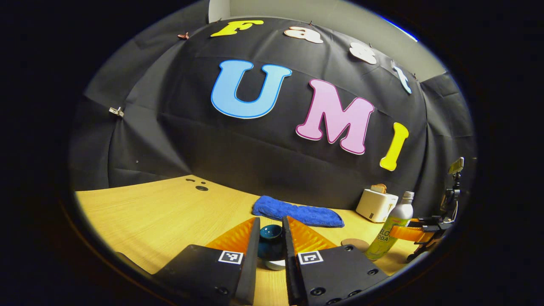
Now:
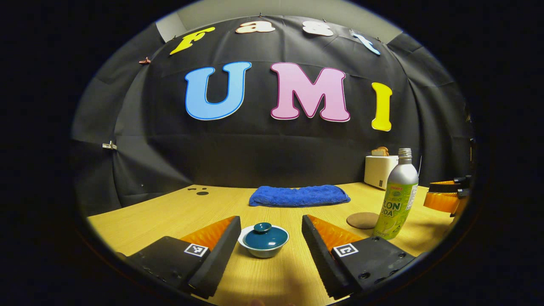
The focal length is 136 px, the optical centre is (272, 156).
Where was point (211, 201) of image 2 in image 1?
[212, 200]
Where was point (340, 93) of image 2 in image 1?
[364, 126]
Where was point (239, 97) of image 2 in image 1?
[270, 103]
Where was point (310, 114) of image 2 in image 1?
[331, 140]
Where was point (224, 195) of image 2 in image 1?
[224, 196]
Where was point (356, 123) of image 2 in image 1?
[367, 158]
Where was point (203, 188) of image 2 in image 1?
[202, 182]
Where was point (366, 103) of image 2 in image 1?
[382, 141]
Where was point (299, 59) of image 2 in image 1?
[337, 80]
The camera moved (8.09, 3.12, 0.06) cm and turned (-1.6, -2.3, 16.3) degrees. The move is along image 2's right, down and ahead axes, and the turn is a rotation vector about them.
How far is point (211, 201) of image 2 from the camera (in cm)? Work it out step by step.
In image 1: (212, 200)
Lens distortion: too large to triangulate
Estimated depth ≈ 43.1 cm
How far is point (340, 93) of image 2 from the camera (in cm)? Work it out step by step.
In image 1: (364, 126)
Lens distortion: too large to triangulate
Estimated depth ≈ 49.3 cm
